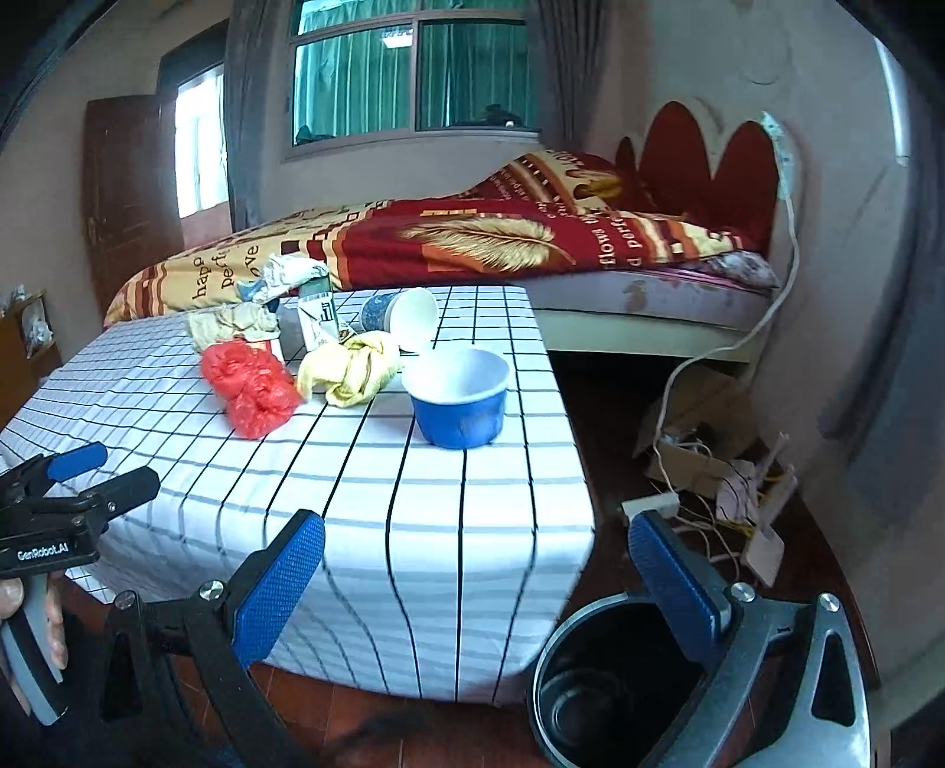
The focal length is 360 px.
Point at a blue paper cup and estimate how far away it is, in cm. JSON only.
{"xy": [471, 380], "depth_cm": 30.1}
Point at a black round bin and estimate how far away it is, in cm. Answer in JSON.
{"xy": [612, 681], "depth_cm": 42.0}
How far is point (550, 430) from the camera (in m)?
0.289
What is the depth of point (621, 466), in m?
0.863
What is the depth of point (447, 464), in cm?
26.1
